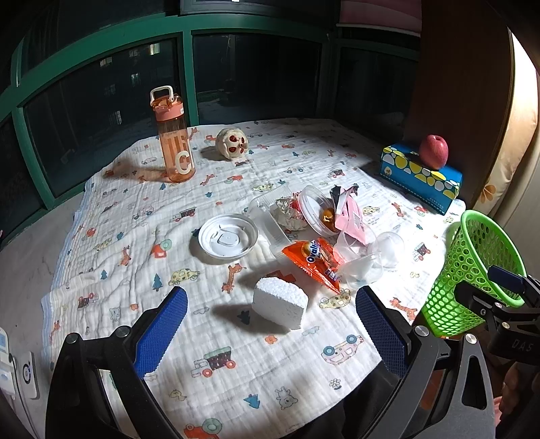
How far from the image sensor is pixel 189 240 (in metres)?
0.337

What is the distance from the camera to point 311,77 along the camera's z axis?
72.7cm

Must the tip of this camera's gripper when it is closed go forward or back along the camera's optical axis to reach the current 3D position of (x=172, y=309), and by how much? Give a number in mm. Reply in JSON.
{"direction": "back", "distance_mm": 39}

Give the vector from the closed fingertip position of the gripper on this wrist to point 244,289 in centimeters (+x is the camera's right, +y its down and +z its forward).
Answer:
(-3.4, 4.6, 14.3)

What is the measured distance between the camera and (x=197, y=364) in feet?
0.642

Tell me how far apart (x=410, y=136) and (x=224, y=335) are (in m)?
0.708

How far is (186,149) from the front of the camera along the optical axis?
1.411 feet

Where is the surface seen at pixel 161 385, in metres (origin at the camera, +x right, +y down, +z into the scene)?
(-0.127, 0.182, 0.168)

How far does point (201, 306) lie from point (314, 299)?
0.492ft

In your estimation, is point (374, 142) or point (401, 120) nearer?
point (401, 120)

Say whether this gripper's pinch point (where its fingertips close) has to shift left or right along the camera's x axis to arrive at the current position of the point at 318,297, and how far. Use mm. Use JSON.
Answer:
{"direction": "right", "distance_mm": 65}

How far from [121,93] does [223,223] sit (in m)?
0.564

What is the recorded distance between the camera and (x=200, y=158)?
562 mm

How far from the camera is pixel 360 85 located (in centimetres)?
66.6

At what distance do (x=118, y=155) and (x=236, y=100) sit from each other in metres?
0.458

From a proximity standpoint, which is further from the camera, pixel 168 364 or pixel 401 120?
pixel 401 120

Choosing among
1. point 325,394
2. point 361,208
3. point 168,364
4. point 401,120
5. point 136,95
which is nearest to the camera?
point 325,394

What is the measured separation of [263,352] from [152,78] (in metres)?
0.742

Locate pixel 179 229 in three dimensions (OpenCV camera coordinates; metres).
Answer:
(-0.163, 0.000, 0.352)

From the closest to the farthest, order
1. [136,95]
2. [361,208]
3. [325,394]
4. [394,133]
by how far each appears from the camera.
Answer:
1. [325,394]
2. [361,208]
3. [136,95]
4. [394,133]

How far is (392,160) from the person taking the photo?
1.448 feet

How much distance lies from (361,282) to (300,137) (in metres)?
0.573

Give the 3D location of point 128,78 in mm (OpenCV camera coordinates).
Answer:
(-433, -464, 394)

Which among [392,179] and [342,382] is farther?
[392,179]

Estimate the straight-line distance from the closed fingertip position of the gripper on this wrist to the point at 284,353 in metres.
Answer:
0.135

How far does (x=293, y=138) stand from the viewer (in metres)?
0.670

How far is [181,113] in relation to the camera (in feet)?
1.217
